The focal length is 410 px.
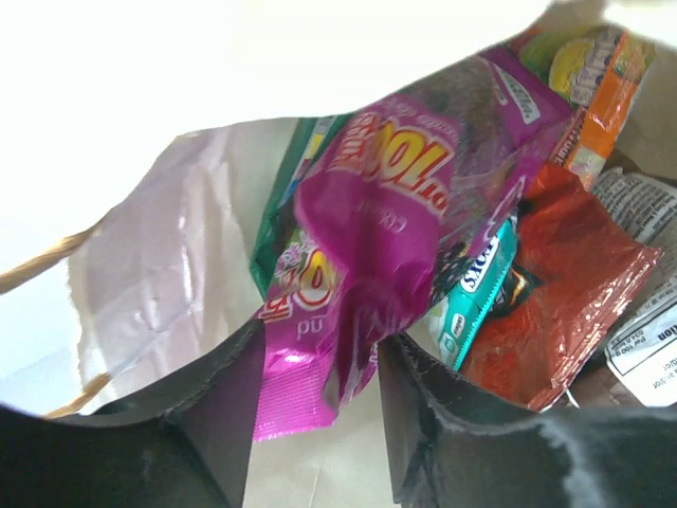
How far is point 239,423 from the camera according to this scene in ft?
0.340

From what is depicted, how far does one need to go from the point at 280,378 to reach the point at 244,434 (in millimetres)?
19

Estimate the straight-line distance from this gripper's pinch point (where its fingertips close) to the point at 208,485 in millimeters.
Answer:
73

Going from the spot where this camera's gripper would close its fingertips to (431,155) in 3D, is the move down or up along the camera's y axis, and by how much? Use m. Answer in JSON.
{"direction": "up", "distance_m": 0.058}

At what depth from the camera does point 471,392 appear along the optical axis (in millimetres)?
81

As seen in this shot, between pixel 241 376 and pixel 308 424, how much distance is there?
3.3cm

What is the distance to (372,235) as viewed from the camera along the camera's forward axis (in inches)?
5.04

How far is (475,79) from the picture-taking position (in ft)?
0.476

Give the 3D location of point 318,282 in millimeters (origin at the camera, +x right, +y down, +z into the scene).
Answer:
(-7, 7, 123)

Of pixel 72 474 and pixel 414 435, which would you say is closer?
pixel 72 474

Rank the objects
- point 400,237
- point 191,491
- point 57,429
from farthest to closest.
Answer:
point 400,237 > point 191,491 > point 57,429

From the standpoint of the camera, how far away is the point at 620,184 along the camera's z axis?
19.8 cm

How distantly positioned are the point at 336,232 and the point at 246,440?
0.064 m

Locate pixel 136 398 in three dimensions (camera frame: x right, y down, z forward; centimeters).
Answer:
(-4.0, 2.7, 7.8)

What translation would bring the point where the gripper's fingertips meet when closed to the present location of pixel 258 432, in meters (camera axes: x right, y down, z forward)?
(-0.018, 0.030, -0.020)

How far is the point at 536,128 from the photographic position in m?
0.151

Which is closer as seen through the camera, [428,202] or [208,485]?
[208,485]

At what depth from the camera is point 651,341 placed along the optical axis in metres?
0.131

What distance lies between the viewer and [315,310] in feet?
0.398

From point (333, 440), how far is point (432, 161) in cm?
17.8

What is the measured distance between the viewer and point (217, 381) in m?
0.088

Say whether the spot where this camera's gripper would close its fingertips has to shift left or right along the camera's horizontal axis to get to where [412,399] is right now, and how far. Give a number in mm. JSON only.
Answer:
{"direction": "right", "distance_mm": 22}

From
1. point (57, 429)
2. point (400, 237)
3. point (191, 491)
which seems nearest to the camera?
point (57, 429)

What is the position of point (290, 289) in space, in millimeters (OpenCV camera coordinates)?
(-16, 10, 126)
